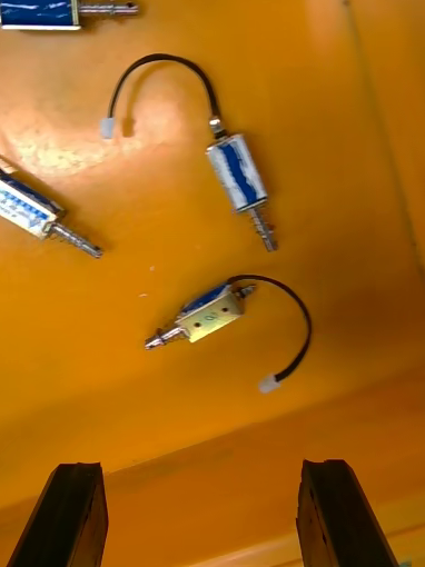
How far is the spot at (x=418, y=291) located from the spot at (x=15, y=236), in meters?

My estimate is 0.194 meters.

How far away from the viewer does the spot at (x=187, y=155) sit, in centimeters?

Somewhere near 18.7 centimeters.

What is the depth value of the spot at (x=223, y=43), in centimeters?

I'd say 17.1 centimeters.

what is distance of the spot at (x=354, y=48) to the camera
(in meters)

Depth: 0.173 meters.

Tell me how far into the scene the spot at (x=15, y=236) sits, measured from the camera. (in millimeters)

About 199 millimeters.

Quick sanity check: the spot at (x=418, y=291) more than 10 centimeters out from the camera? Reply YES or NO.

YES.

